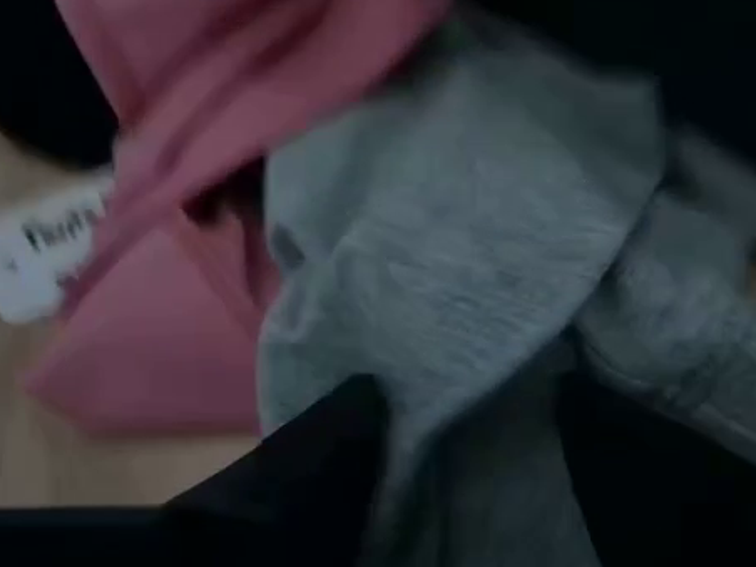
**Question:** What's the lateral misalignment of the grey garment at pixel (464, 280) relative to the jaws? Reply in plain English.
**Answer:** The left/right displacement of the grey garment at pixel (464, 280) relative to the tool tip is 0.1cm left.

**Question:** How much farther forward along the gripper's axis is the grey garment at pixel (464, 280) than the fingertips? Reply in plain English.
**Answer:** Along the gripper's pointing direction, the grey garment at pixel (464, 280) lies ahead of the fingertips by 0.8cm.

**Question:** From what the wrist cam shows, up or down to be dead-on the grey garment at pixel (464, 280)? Reply in plain English.
**Answer:** Per the wrist feed, pointing the jaws at the grey garment at pixel (464, 280) needs a move up.

